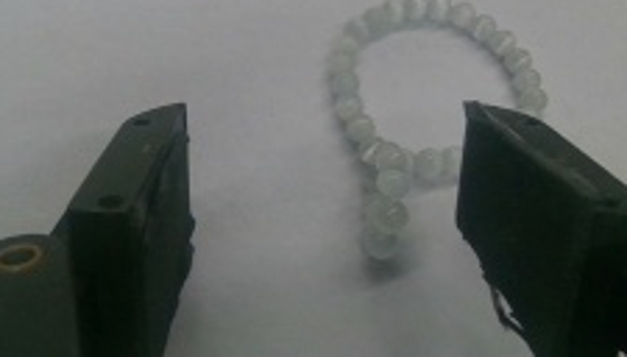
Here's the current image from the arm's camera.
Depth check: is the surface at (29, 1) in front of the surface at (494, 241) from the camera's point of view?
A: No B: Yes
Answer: A: No
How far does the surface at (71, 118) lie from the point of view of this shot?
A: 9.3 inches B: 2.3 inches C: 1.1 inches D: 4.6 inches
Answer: D: 4.6 inches
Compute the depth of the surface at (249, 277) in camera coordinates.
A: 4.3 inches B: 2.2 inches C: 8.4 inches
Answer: A: 4.3 inches
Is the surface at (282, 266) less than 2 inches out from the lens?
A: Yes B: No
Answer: B: No
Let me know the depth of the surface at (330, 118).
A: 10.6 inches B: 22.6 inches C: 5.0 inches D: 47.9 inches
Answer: C: 5.0 inches
